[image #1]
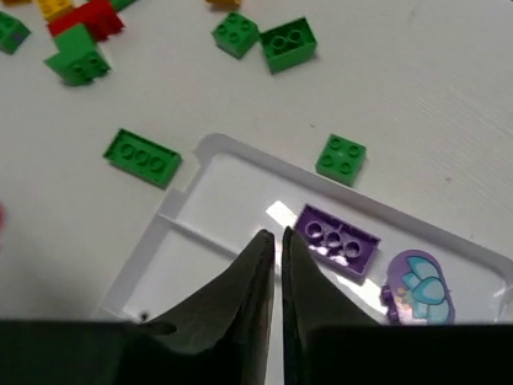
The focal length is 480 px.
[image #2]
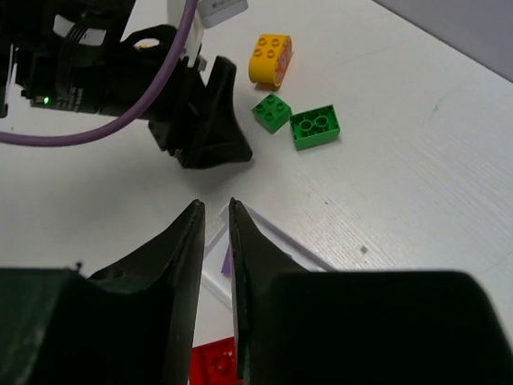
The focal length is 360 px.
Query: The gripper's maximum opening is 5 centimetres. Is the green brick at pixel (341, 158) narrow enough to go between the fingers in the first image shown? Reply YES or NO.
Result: YES
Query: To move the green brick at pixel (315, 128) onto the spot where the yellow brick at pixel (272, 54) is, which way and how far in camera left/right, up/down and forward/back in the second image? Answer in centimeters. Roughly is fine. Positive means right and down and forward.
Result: (-4, -8, 2)
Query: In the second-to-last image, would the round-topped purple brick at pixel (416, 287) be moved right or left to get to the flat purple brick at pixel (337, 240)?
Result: left
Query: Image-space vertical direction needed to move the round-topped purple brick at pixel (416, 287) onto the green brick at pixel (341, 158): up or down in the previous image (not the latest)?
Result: up
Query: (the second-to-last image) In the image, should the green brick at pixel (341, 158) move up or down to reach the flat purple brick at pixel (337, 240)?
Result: down
